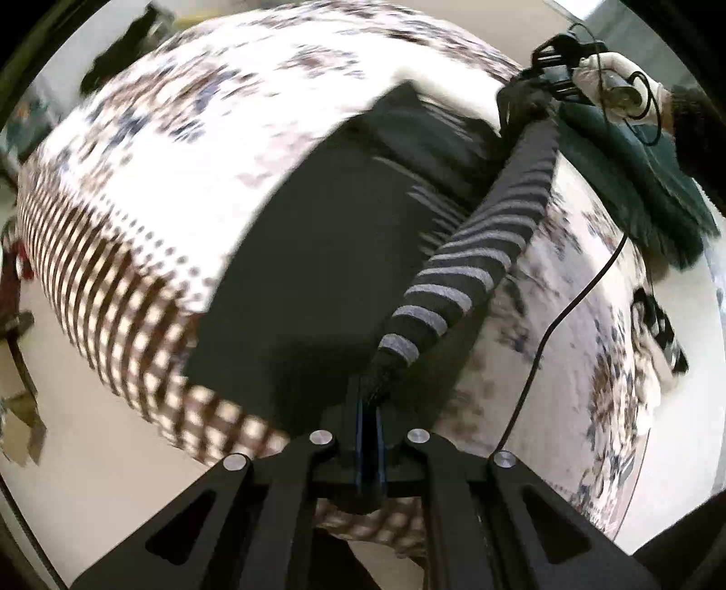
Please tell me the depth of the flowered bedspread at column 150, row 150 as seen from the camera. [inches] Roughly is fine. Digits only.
10
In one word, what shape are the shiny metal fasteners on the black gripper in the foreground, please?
Round
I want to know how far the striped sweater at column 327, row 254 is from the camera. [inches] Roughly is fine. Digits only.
10
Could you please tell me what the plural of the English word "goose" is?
Geese
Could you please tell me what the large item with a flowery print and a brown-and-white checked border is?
It is a bedspread covering a bed.
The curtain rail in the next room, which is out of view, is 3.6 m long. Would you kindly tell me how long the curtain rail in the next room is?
3.6 m
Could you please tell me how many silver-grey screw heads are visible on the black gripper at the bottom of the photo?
Four screw heads
